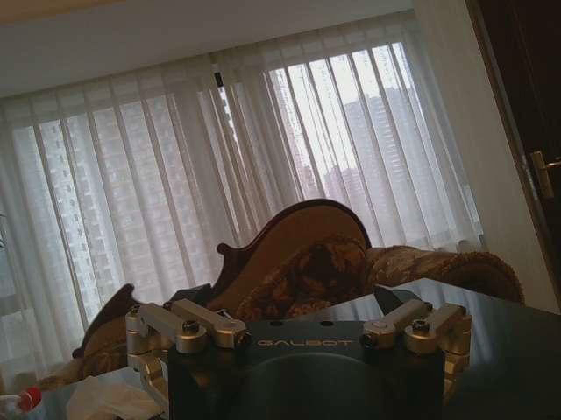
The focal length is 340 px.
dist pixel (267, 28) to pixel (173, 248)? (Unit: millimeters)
Approx. 1628 millimeters.
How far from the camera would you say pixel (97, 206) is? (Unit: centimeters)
Approx. 241.0 centimeters.
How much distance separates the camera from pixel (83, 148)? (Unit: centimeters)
Approx. 243.0 centimeters.
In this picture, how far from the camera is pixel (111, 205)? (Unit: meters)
Approx. 2.419 meters.
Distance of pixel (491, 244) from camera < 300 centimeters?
Yep.
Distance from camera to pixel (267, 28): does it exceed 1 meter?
Yep.
